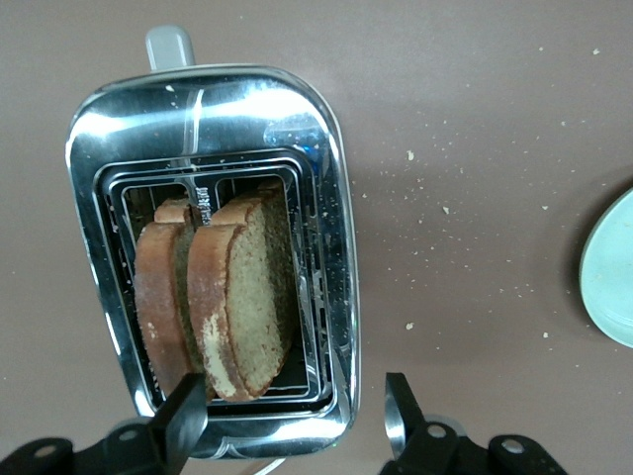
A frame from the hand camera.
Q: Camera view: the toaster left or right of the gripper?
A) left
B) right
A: A)
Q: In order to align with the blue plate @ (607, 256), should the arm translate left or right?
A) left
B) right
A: B)
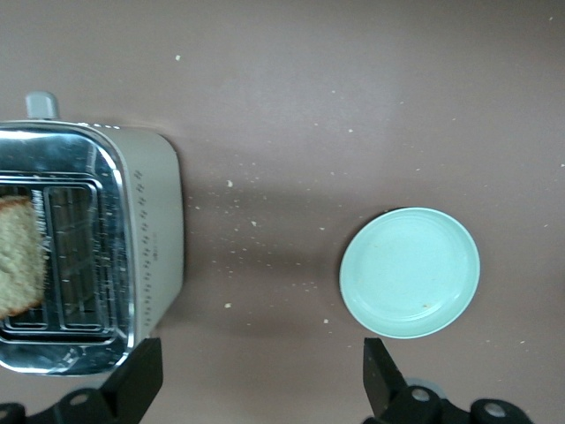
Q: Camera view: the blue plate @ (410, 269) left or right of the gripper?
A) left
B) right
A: B)
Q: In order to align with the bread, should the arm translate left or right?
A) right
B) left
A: B)
